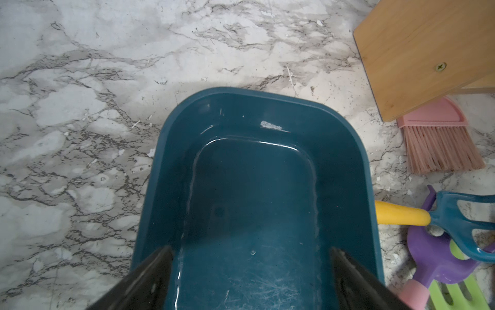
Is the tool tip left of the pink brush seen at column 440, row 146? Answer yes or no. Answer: Yes
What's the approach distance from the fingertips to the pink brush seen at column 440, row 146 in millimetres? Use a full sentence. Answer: The approach-axis offset between the TCP and the pink brush seen at column 440, row 146 is 160 mm.
